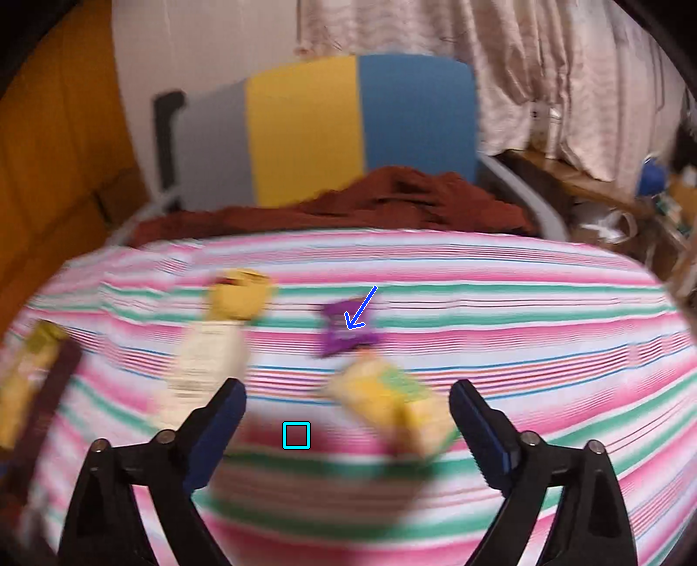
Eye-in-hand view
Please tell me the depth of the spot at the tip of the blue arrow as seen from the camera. 22.1 centimetres
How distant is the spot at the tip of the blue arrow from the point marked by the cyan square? 9.7 centimetres
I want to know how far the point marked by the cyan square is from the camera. 18.2 centimetres
